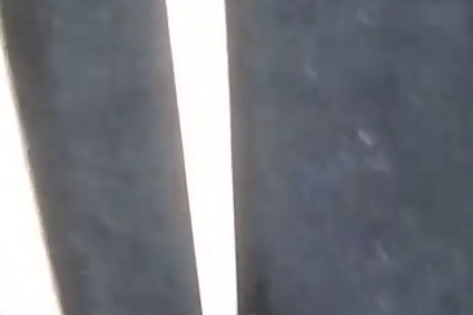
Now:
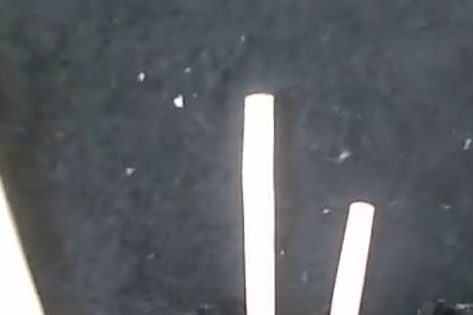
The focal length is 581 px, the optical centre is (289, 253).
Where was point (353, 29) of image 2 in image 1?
out of view
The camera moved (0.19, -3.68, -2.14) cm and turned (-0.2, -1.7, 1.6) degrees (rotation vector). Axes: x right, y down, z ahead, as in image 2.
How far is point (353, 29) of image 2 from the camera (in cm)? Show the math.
Same point in image 1: out of view, so can't triangulate
Depth by eye ≈ 9.9 cm
